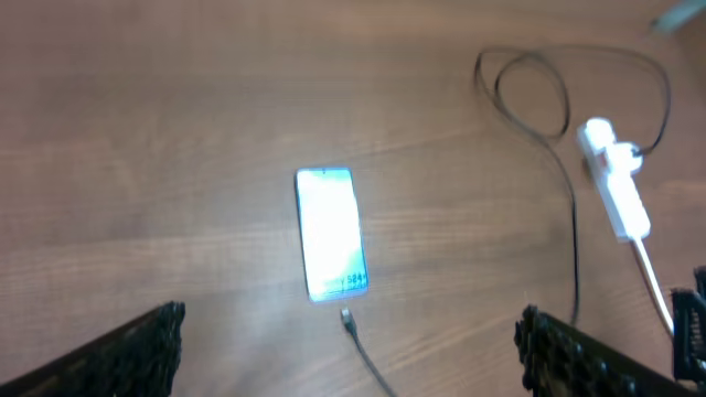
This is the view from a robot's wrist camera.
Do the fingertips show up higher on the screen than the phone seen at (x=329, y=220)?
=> No.
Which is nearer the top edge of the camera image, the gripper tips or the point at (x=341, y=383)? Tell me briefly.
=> The gripper tips are nearer the top of the camera image than the point at (x=341, y=383).
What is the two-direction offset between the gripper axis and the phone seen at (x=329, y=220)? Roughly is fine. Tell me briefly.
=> Shift 3 cm to the left and 15 cm down.
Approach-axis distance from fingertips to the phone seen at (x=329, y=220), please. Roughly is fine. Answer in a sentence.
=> In the pointing direction, the distance still to close between the jaws and the phone seen at (x=329, y=220) is 33 cm.
